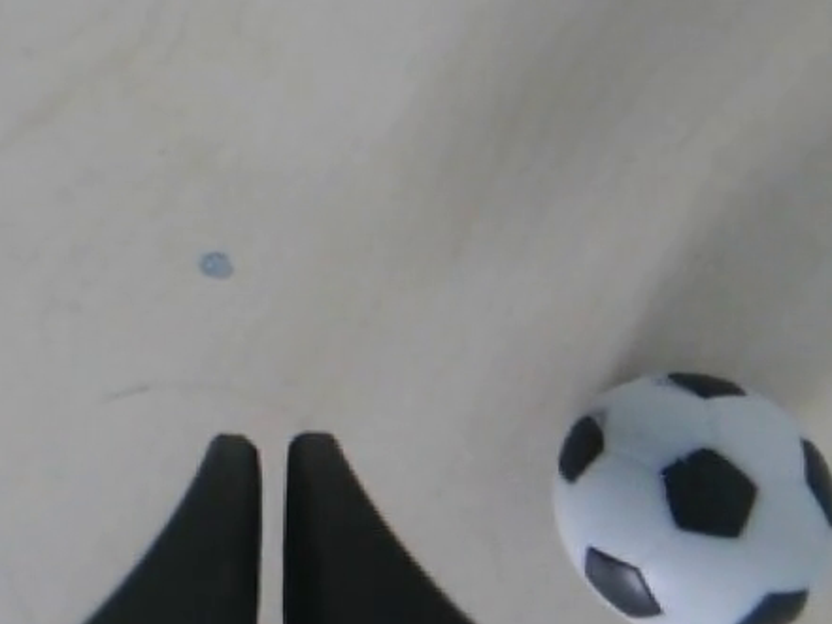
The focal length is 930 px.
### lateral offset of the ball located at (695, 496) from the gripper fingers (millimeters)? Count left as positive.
-51

